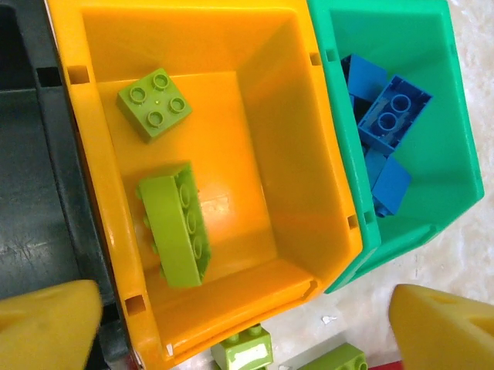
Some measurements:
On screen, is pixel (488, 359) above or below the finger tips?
below

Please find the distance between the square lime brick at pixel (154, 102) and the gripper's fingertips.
5.1 inches

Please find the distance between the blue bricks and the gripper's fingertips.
7.3 inches

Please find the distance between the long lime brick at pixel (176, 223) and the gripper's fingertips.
2.9 inches

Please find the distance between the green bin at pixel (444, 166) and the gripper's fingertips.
8.2 inches

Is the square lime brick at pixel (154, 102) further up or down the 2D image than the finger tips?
up

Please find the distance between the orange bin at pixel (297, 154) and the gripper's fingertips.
4.2 inches

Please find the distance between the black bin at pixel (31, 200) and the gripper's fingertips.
5.6 inches

